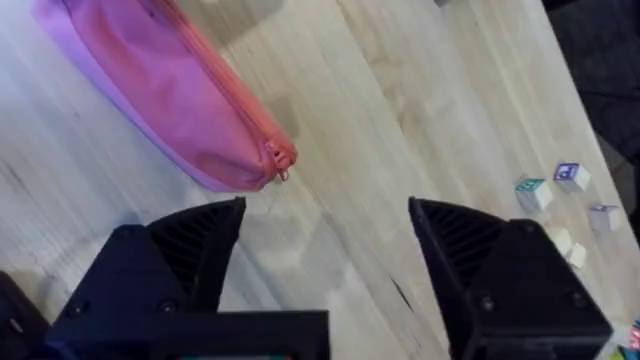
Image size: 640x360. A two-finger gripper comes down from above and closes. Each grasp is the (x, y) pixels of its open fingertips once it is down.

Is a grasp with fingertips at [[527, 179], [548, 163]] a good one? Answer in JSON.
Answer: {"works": false, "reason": "finger_hits_object"}

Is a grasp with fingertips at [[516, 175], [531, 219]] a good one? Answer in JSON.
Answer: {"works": true}

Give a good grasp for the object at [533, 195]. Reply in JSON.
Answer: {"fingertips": [[517, 170], [541, 212]]}

